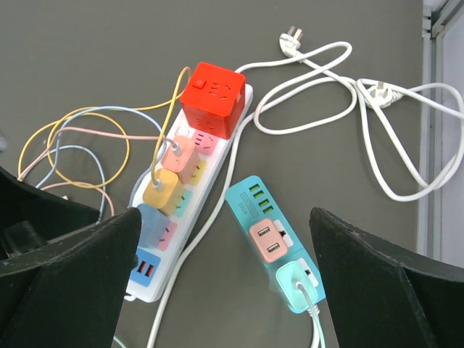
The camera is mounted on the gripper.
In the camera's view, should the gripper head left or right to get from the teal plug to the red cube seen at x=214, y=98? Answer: Left.
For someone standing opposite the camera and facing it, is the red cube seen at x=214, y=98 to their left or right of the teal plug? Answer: Right.
